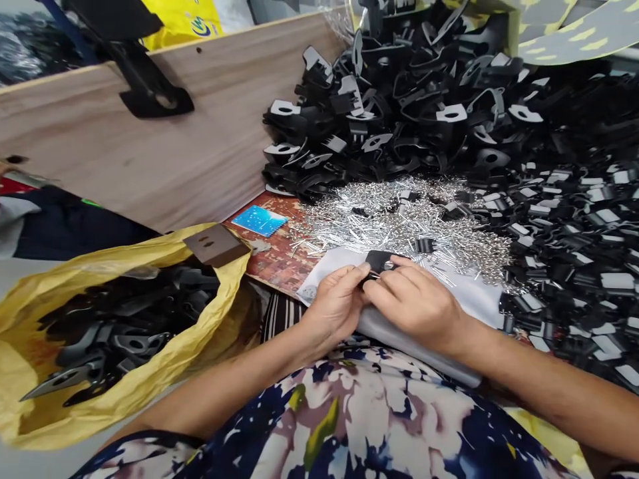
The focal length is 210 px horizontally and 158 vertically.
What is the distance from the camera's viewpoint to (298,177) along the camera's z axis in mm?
489

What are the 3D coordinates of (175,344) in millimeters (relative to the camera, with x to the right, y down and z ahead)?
(-215, 213, 373)

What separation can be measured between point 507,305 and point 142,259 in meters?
0.659

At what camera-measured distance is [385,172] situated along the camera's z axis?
47.0 cm

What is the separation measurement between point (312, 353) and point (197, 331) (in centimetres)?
20.5

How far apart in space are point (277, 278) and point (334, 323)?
20.1cm

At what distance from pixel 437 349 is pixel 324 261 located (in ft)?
0.844

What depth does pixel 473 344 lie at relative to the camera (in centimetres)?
18.8

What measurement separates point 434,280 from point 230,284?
0.341 meters

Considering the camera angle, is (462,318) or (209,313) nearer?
(462,318)

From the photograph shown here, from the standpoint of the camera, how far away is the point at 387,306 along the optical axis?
0.195m

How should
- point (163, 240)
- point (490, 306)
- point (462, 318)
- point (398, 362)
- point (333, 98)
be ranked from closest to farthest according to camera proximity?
1. point (462, 318)
2. point (398, 362)
3. point (490, 306)
4. point (333, 98)
5. point (163, 240)

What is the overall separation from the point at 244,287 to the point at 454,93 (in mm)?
699

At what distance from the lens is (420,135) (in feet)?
1.363

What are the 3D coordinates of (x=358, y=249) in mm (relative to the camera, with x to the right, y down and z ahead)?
(77, 27, 404)

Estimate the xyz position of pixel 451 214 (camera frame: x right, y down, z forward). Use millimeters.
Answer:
(268, -67, 382)

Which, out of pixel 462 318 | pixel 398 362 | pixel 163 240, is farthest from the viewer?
pixel 163 240

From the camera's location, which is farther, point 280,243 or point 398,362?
point 280,243

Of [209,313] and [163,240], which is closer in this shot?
[209,313]

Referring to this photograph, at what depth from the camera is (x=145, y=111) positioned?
30.0cm

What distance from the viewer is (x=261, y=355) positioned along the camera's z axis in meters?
0.258

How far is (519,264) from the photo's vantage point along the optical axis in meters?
0.318

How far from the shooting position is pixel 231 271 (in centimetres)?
43.0
